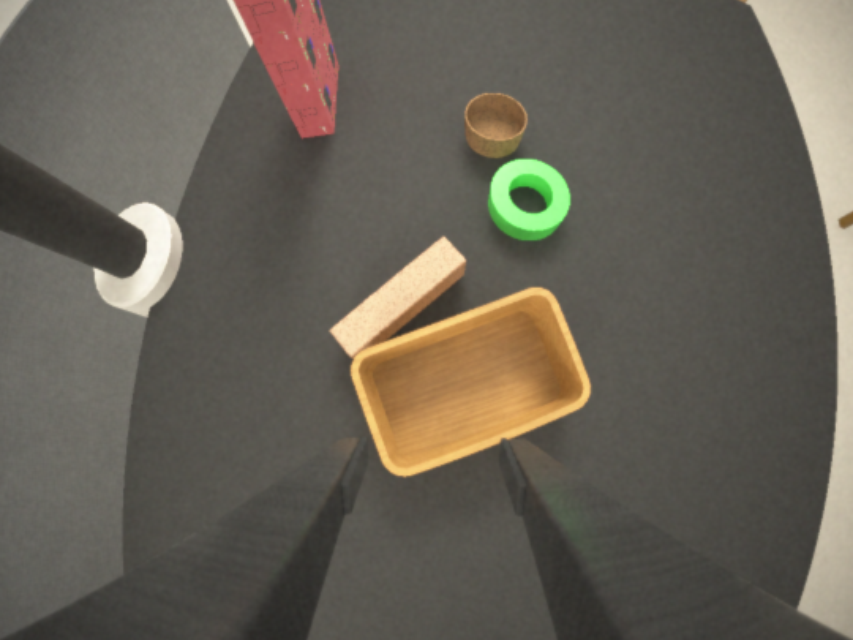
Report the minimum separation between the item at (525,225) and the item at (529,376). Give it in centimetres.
4.8

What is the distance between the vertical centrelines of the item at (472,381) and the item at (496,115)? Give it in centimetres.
19.1

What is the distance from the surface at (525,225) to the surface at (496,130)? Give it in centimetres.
8.9

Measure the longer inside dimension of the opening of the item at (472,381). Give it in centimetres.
11.2

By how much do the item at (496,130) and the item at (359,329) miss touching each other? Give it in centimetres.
8.4

